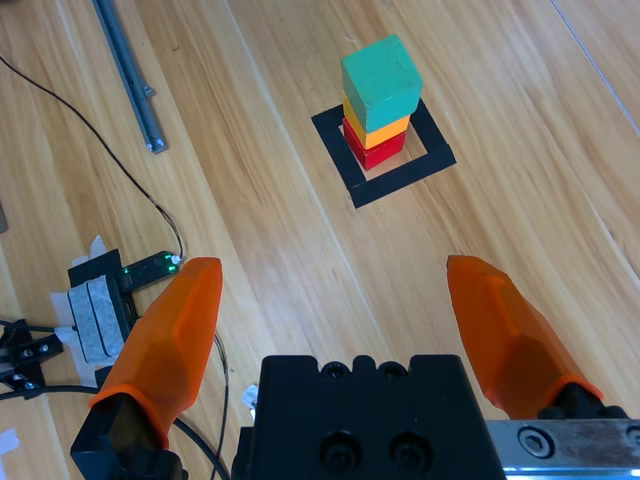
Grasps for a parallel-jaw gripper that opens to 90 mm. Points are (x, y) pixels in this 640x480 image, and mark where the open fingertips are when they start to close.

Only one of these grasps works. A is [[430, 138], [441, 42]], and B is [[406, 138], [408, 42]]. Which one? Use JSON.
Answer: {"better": "B", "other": "slips"}

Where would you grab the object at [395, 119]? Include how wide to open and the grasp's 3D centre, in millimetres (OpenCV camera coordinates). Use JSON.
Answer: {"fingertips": [[333, 80], [426, 108]], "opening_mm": 71, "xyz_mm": [43, -111, 282]}

